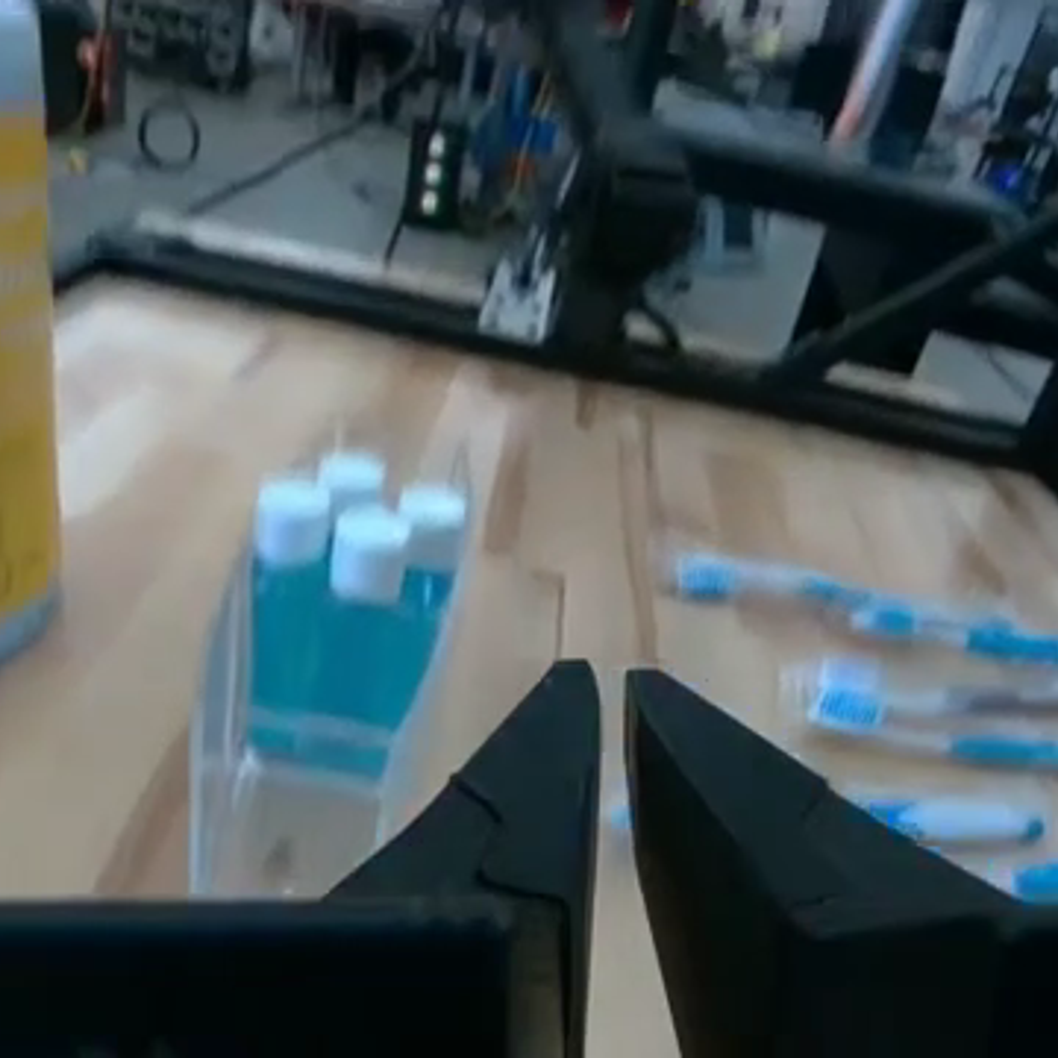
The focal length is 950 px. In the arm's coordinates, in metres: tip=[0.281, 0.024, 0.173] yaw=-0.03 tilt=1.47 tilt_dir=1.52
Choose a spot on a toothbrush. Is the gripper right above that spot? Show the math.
Toothbrush: pixel (847, 709)
Where the gripper would land: below the picture
Offset right in the picture ≈ 0.159 m
Offset up in the picture ≈ 0.241 m
Picture right, in the arm's axes = (cos(yaw), sin(yaw)) = (cos(-0.03), sin(-0.03)) = (1.000, -0.030)
Picture up, in the arm's axes = (-sin(yaw), cos(yaw)) = (0.030, 1.000)
Move = offset right * picture right + offset up * picture up = 0.159 * (1.000, -0.030) + 0.241 * (0.030, 1.000) = (0.166, 0.236) m
Goal = tip + move = (0.281, 0.024) + (0.166, 0.236) = (0.447, 0.260) m
Distance to move = sqrt(0.166^2 + 0.236^2) = 0.289 m
Lined up (within 0.02 m)? 0.289 >= 0.02, so no
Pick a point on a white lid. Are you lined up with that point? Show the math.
White lid: pixel (371, 530)
Where the gripper would land: below the picture
Offset right in the picture ≈ -0.044 m
Offset up in the picture ≈ 0.168 m
Picture right, in the arm's axes = (cos(yaw), sin(yaw)) = (cos(-0.03), sin(-0.03)) = (1.000, -0.030)
Picture up, in the arm's axes = (-sin(yaw), cos(yaw)) = (0.030, 1.000)
Move = offset right * picture right + offset up * picture up = -0.044 * (1.000, -0.030) + 0.168 * (0.030, 1.000) = (-0.039, 0.169) m
Goal = tip + move = (0.281, 0.024) + (-0.039, 0.169) = (0.242, 0.193) m
Distance to move = sqrt((-0.039)^2 + 0.169^2) = 0.173 m
Lined up (within 0.02 m)? 0.173 >= 0.02, so no
